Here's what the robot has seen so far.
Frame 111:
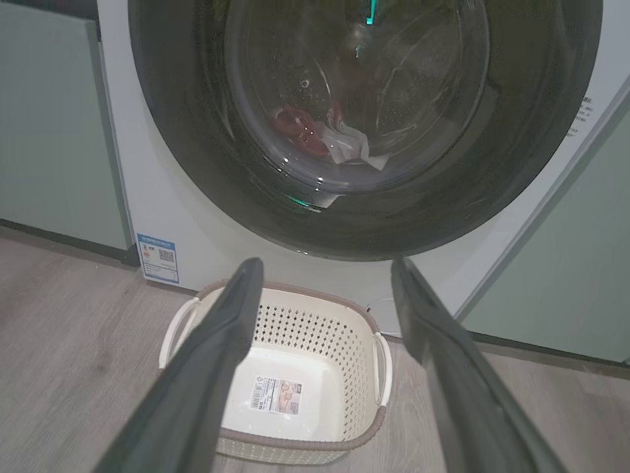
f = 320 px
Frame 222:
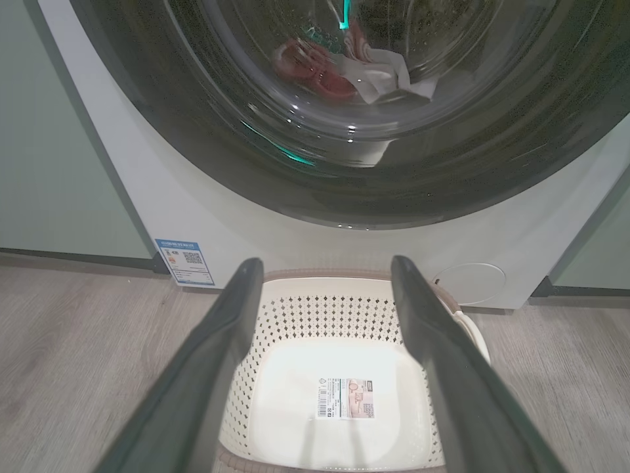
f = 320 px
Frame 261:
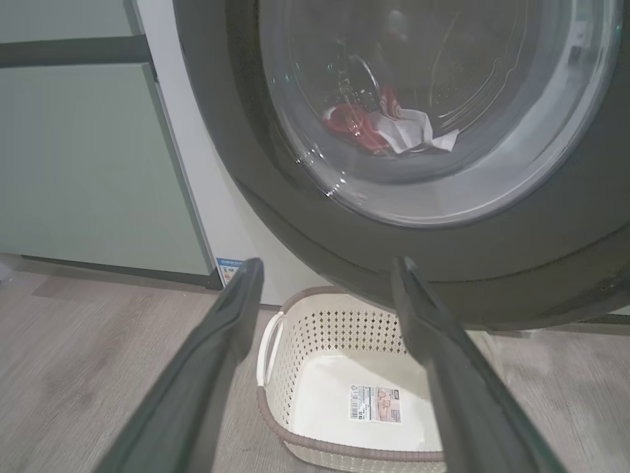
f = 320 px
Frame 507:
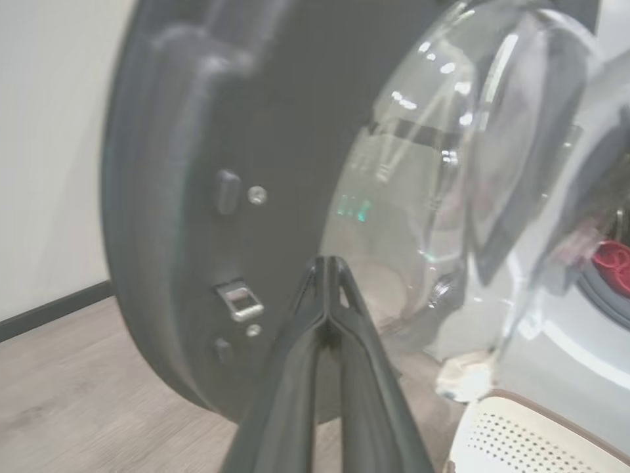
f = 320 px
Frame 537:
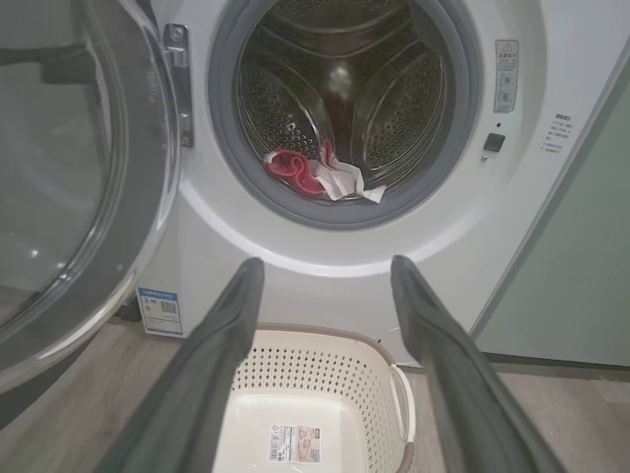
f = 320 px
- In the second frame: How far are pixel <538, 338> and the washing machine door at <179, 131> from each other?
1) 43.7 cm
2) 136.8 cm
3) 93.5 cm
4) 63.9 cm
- 4) 63.9 cm
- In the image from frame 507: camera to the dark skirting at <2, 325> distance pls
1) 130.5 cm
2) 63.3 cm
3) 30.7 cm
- 2) 63.3 cm
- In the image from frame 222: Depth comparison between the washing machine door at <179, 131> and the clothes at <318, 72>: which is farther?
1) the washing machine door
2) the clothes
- 2) the clothes
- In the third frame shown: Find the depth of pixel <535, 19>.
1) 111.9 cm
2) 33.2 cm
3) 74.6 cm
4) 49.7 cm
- 2) 33.2 cm
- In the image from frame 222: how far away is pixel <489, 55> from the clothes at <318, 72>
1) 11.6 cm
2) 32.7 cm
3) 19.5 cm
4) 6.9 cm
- 3) 19.5 cm
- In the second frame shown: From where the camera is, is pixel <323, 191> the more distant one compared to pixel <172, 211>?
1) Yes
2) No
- 2) No
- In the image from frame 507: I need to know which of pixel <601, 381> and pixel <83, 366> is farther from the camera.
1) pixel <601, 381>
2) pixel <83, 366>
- 2) pixel <83, 366>
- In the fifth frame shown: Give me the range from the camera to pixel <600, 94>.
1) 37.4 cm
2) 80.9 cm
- 1) 37.4 cm
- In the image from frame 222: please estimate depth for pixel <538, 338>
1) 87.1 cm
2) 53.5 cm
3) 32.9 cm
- 2) 53.5 cm
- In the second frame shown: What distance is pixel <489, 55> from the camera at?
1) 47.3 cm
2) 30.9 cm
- 2) 30.9 cm
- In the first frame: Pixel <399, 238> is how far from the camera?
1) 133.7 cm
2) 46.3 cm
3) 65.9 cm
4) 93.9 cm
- 2) 46.3 cm
